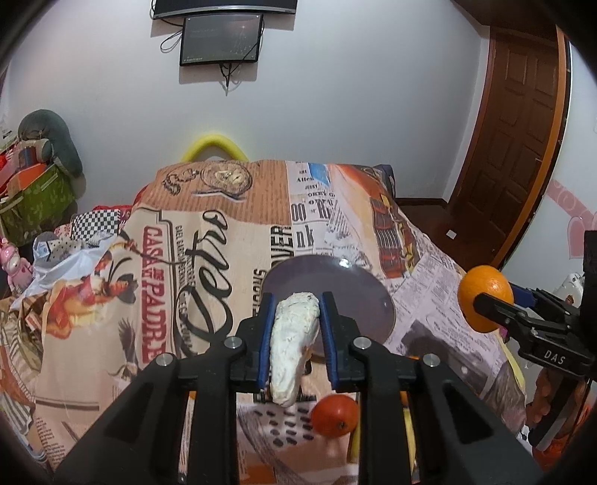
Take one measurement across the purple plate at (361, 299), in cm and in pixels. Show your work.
Real size ≈ 19.4 cm
Edge pixels: (275, 265), (395, 314)
Size in pixels = √((395 - 275)² + (314 - 265)²) = 130 px
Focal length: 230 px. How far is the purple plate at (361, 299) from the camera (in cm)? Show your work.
Distance from the camera = focal length × real size / size in pixels = 230 × 19.4 / 130 = 34.3 cm
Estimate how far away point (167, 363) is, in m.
0.06
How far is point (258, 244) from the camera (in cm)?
41.0
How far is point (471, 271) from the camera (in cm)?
16.8
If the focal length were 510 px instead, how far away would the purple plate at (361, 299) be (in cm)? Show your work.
Distance from the camera = focal length × real size / size in pixels = 510 × 19.4 / 130 = 76.1 cm
